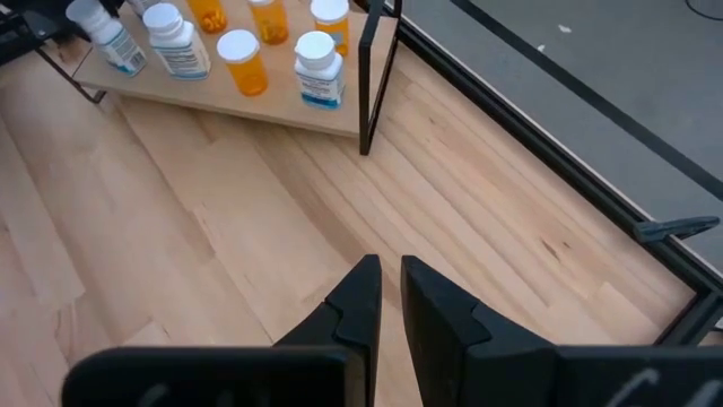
### Find the white medicine bottle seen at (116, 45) in the camera frame (x right, y down, z forward) and report its coordinates in centimeters.
(-30.0, -19.8, 45.3)

